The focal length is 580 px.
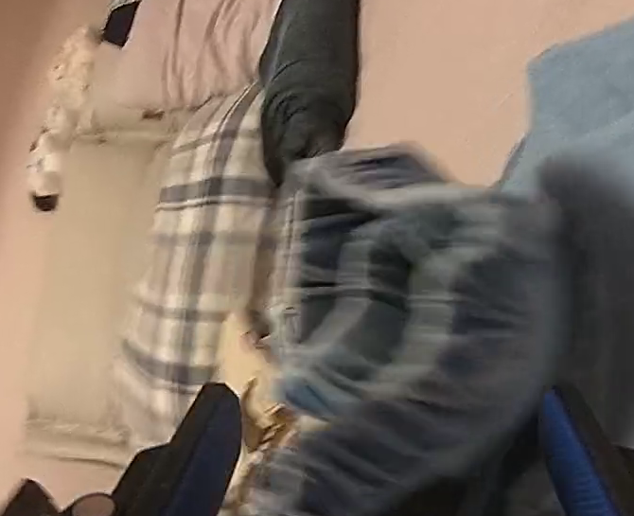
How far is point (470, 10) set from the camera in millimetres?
325

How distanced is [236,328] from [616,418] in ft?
1.861

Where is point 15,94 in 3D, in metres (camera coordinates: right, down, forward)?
(-0.864, -0.450, 1.451)

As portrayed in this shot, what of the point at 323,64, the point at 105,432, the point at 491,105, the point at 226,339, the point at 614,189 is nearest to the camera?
the point at 614,189

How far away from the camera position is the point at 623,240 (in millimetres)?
173

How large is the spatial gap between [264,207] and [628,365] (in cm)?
64.5

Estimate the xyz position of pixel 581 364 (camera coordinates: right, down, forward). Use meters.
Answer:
(0.086, 0.036, 0.176)

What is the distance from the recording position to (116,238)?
118.5cm

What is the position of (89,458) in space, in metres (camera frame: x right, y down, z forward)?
(-0.489, 0.417, 1.117)

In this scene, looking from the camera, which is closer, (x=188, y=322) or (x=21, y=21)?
(x=188, y=322)

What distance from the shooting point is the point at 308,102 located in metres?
0.546

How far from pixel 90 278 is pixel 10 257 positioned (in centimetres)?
41.1

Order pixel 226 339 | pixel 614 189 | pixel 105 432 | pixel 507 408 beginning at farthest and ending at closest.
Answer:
pixel 105 432 → pixel 226 339 → pixel 614 189 → pixel 507 408

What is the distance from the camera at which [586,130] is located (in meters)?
0.194

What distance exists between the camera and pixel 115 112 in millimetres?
1210

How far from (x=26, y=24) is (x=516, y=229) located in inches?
68.55

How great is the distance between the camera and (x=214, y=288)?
2.530 feet

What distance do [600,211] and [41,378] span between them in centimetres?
128.3

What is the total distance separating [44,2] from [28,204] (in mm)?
599

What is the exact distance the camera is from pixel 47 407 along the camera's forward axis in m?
1.175

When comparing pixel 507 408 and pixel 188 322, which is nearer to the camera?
pixel 507 408

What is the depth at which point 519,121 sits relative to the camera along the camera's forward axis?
25.7 centimetres

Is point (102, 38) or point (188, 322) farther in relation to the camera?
point (102, 38)
